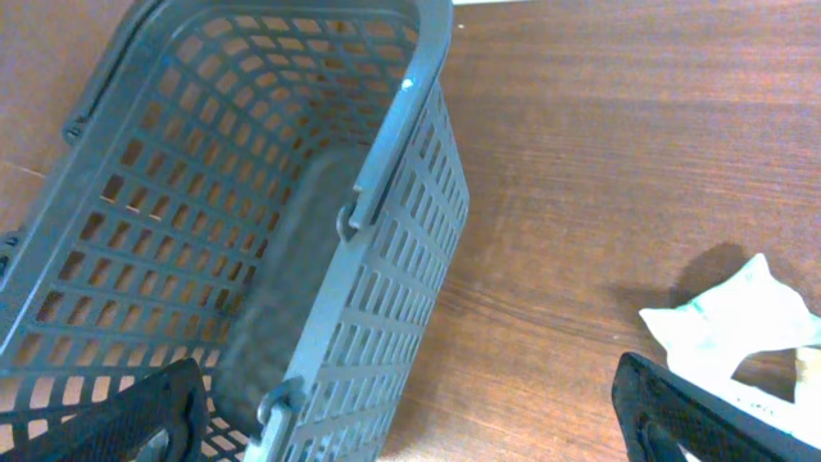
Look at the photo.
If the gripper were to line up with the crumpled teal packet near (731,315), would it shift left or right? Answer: Measured against the claw, the crumpled teal packet near (731,315) lies right.
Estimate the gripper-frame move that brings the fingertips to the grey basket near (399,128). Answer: The hand-frame displacement from the fingertips to the grey basket near (399,128) is 6 mm to the left, 26 mm up and 144 mm forward.
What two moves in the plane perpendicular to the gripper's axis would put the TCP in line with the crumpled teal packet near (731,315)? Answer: The sideways and vertical offset from the gripper's axis to the crumpled teal packet near (731,315) is 274 mm to the right and 147 mm down.
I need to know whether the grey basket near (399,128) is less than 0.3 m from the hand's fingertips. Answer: Yep
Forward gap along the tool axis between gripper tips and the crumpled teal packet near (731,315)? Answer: Ignoring sideways offset, the crumpled teal packet near (731,315) is ahead of the fingertips along the tool axis by 216 mm.
